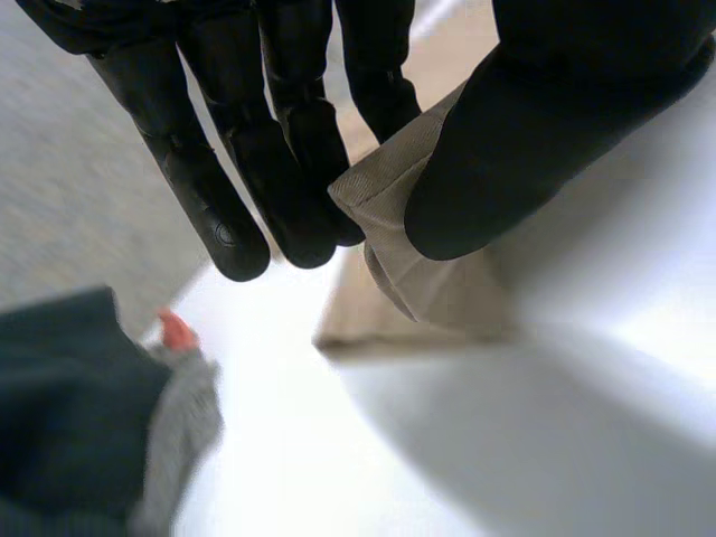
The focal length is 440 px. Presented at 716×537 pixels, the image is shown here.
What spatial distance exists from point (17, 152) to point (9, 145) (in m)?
0.01

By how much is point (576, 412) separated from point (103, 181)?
63.6 cm

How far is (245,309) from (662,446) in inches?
14.74

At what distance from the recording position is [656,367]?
0.532 ft

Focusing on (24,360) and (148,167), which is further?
(148,167)

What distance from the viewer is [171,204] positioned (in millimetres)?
643

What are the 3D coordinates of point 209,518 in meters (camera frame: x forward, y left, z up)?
(0.275, 0.094, -0.156)

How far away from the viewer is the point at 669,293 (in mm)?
176

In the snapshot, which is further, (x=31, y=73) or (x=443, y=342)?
(x=31, y=73)

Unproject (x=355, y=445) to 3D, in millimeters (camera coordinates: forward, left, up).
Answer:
(235, 2, -93)

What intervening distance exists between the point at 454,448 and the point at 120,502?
0.780 feet

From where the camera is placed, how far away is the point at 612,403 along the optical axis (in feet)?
0.54

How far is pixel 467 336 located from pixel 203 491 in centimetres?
21.1

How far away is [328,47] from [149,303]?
490mm

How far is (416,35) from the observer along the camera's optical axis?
2.233ft

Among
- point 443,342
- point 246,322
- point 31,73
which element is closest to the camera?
point 443,342

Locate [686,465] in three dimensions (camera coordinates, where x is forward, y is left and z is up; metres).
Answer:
(0.139, -0.105, -0.062)

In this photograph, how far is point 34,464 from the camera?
27.0 centimetres

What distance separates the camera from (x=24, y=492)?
0.26m

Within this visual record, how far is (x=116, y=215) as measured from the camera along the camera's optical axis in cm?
61.4

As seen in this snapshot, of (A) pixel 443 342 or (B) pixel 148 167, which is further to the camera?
(B) pixel 148 167

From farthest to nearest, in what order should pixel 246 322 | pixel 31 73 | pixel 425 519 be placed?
pixel 31 73 → pixel 246 322 → pixel 425 519

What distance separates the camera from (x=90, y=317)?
1.185 feet
